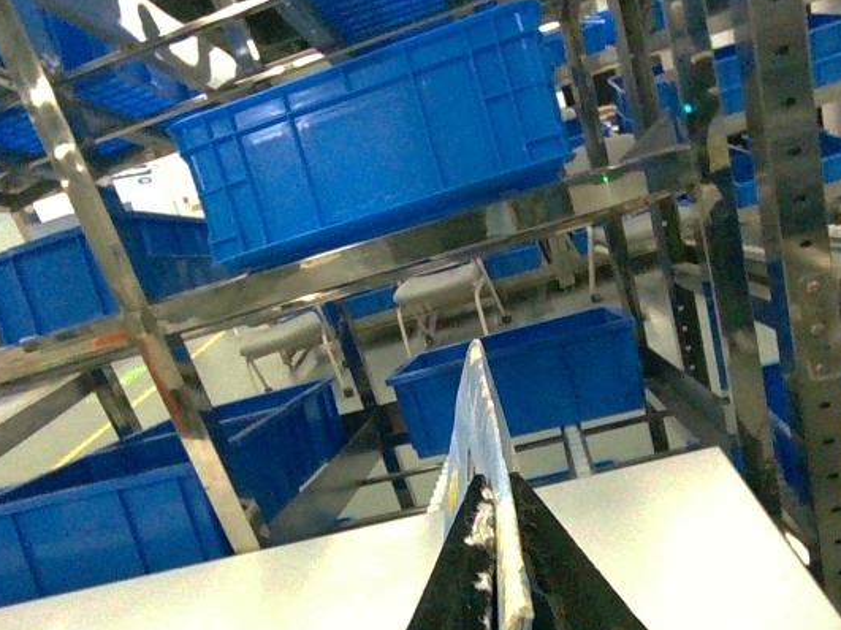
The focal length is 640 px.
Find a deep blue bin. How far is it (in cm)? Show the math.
Position in the image: (417, 130)
Edge pixels: (203, 202), (551, 84)
Apparent span = √((551 - 203)² + (202 - 84)²) = 367 px
Real span ≈ 38.9 cm
Depth = focal length × real span / apparent span = 640 × 38.9 / 367 = 67.8 cm
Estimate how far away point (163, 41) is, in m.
0.874
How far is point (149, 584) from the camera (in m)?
0.826
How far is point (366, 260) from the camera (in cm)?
67.6
